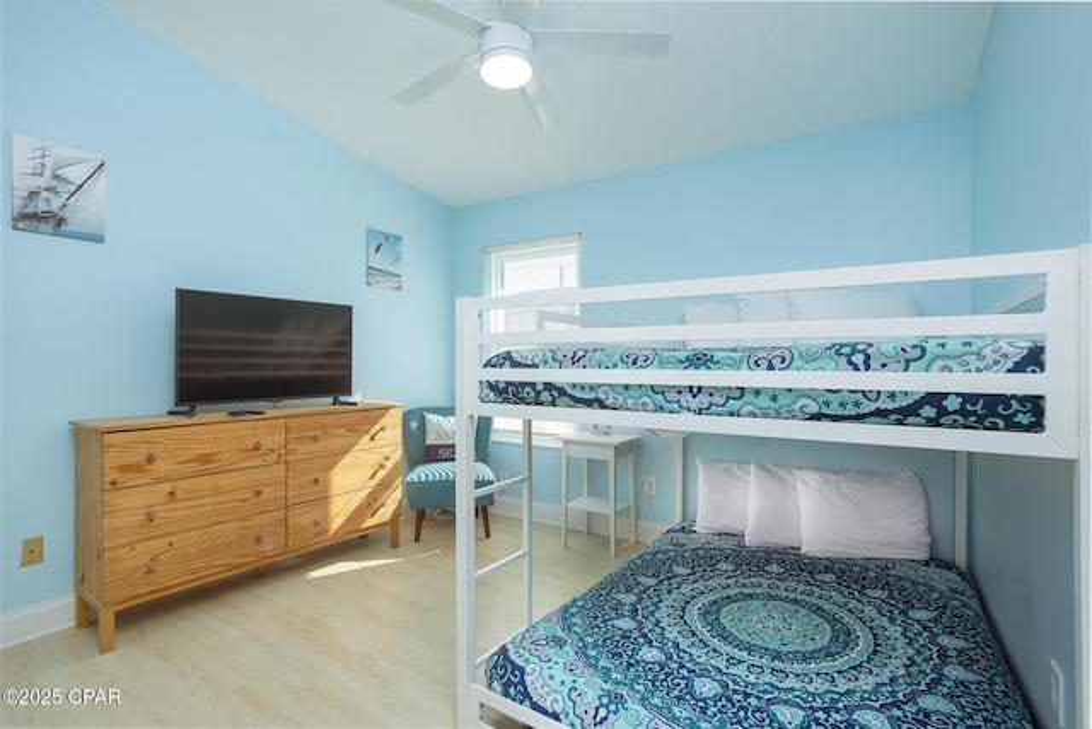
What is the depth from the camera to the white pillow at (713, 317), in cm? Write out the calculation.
Edge pixels: (683, 320), (737, 320)
Physical size parallel to the image plane ≈ 30.0 cm
Apparent size = 737 - 683 = 54 px
Focal length ≈ 510 px
Distance = focal length · physical size / apparent size = 510 · 30.0 / 54 = 283.3 cm
